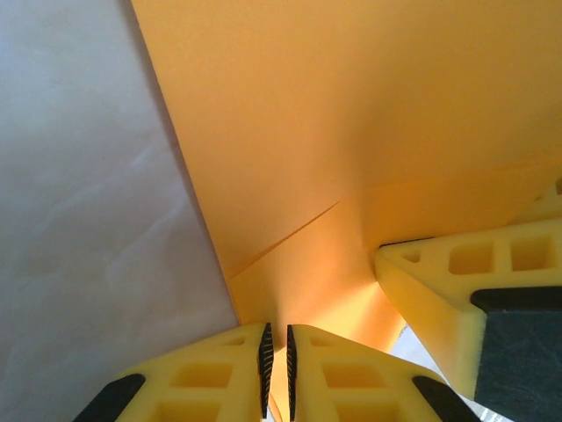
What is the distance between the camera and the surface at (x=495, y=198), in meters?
0.093
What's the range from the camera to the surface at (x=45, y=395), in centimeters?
6.6
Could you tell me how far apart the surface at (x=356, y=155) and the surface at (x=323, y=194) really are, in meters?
0.015
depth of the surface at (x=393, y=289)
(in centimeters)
10.0
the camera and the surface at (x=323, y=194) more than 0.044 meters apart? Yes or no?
yes
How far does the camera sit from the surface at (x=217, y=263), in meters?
0.081
